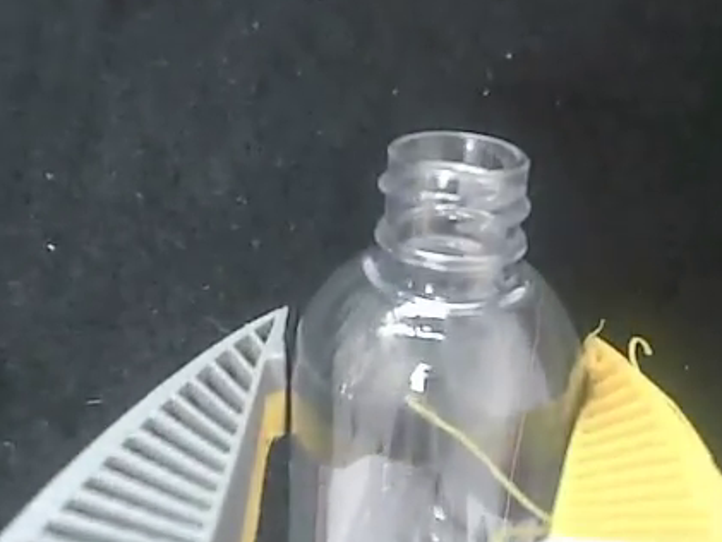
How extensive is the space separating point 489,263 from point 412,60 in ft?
0.13

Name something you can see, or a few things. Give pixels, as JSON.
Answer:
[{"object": "clear bottle", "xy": [443, 340]}]

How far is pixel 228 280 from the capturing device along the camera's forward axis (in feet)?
0.45

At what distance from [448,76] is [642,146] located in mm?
35

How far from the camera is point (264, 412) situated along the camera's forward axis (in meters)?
0.11

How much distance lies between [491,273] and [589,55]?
0.148 ft

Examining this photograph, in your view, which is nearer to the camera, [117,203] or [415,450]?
[415,450]

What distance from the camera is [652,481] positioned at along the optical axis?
93 millimetres

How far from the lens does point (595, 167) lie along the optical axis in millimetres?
130

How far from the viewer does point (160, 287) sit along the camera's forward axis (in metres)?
0.14

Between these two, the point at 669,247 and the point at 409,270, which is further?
the point at 669,247

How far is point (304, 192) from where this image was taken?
0.434 ft

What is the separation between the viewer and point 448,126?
0.13 m

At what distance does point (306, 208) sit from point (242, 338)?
2.6 centimetres

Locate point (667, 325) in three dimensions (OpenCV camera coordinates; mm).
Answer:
(55, 10, 140)

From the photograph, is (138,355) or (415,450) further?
(138,355)

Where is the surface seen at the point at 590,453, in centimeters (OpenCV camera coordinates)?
(2.9, 2.3, 10.1)

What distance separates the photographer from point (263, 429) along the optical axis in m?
0.11
